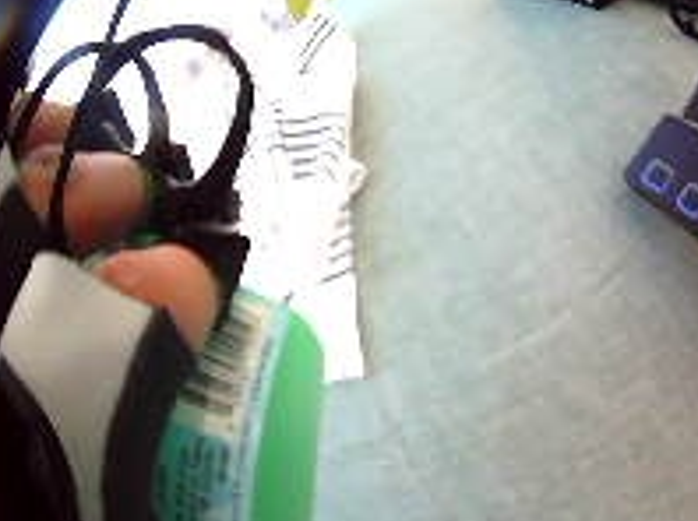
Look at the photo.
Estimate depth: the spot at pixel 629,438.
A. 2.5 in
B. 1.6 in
A

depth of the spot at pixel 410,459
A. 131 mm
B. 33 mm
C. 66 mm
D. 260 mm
A

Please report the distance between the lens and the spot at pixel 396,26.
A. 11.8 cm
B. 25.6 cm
B

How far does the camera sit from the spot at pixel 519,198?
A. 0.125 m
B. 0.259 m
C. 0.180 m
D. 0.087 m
A

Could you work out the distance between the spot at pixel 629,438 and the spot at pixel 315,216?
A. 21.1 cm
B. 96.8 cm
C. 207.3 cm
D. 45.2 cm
A

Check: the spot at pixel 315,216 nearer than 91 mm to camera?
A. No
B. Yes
A

